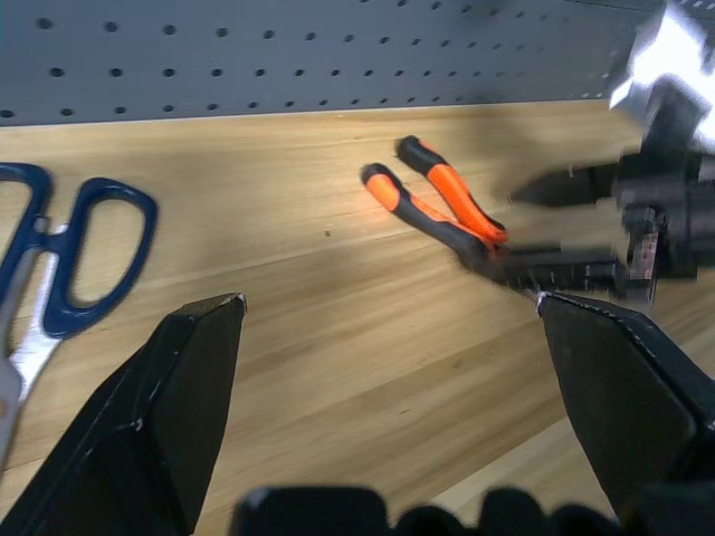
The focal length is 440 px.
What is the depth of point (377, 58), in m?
0.26
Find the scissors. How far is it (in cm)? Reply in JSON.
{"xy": [58, 318], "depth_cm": 18.3}
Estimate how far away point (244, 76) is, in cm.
23.7
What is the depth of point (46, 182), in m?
0.20
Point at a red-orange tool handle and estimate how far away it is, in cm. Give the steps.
Location: (381, 181)
Opposite edges: (362, 170), (485, 260)
Span in the image = √((485 − 362)² + (260 − 170)²) = 152 px
True span ≈ 9.4 cm
Distance = focal length × true span ÷ span in the image = 440 × 9.4 ÷ 152 = 27.2 cm
